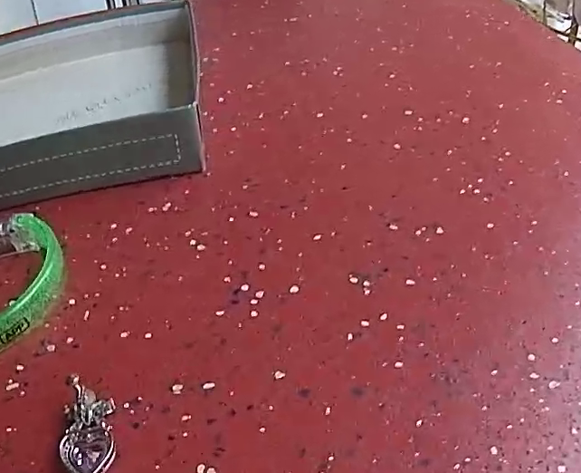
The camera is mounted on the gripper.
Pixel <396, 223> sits 9.3 inches from the camera.
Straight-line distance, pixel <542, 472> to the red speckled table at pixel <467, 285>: 3.2 inches.
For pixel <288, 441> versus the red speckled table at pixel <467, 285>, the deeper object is the red speckled table at pixel <467, 285>.
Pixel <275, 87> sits 13.6 inches from the camera.
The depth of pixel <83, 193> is 10.4 inches.
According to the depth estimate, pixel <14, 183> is 9.9 inches from the camera.
